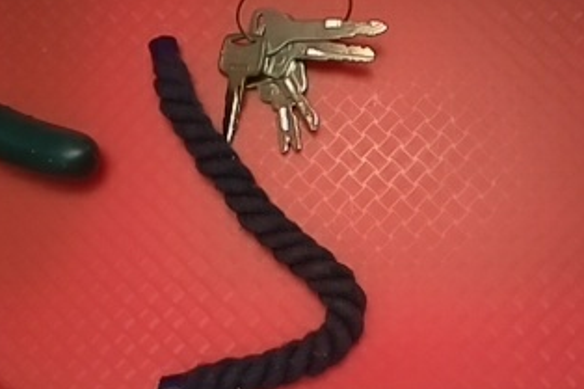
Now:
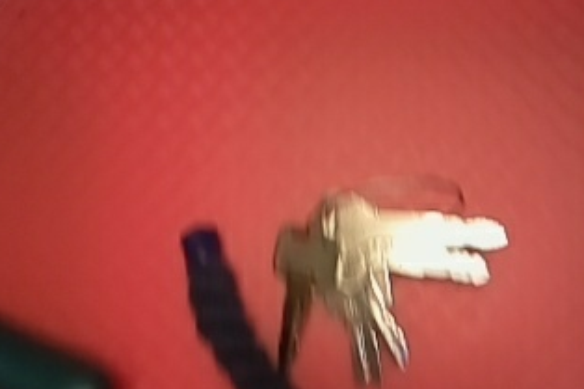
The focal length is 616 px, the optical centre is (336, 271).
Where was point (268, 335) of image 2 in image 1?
[214, 110]
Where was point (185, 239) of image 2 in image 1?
[151, 44]
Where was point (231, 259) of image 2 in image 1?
[187, 60]
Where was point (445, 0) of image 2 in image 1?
out of view
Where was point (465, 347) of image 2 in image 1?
[361, 118]
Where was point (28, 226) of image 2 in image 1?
[37, 42]
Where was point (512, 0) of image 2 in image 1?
out of view
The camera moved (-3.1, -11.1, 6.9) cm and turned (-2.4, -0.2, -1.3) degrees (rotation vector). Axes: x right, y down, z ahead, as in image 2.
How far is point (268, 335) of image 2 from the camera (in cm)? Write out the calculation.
Match in image 1: (214, 110)
Lens distortion: small
With the camera's turn undone = (214, 110) rotated by (2.4, 0.2, 1.3) degrees = (219, 79)
Parallax in y = 79 - 335 = -256 px
Pixels from centre = 79 - 271 = -192 px
Depth = (focal length · move down - pixels from centre · move ahead) / parallax = (616 · (-11.1) - (-192) · 6.9) / (-256) = (-6837.6 - (-1324.8)) / (-256) = -5512.8 / (-256) = 21.5 cm
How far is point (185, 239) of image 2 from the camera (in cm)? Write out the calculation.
Match in image 1: (151, 44)
Lens distortion: small
With the camera's turn undone = (151, 44) rotated by (2.4, 0.2, 1.3) degrees = (156, 10)
Parallax in y = 10 - 239 = -229 px
Pixels from centre = 10 - 271 = -261 px
Depth = (focal length · move down - pixels from centre · move ahead) / parallax = (616 · (-11.1) - (-261) · 6.9) / (-229) = (-6837.6 - (-1800.9)) / (-229) = -5036.7 / (-229) = 22.0 cm
